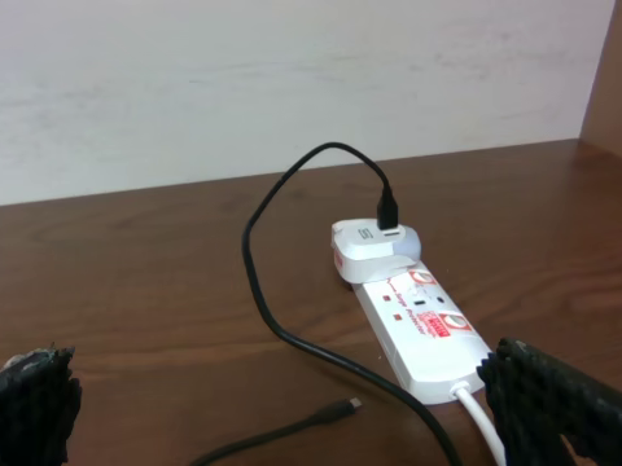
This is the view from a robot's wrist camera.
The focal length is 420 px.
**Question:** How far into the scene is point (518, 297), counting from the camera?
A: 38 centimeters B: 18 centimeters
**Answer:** A

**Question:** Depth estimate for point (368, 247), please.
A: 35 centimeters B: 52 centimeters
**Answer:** A

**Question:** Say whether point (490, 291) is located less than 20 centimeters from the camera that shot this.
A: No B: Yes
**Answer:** A

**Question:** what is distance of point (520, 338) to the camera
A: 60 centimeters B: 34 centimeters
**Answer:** B

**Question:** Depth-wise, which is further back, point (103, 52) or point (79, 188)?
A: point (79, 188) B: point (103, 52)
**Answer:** A

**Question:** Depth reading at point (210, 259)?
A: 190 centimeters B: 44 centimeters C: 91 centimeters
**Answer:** B

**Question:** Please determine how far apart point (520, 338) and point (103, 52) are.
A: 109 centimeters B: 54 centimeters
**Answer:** B

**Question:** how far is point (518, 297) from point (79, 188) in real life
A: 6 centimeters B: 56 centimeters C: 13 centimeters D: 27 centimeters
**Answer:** B

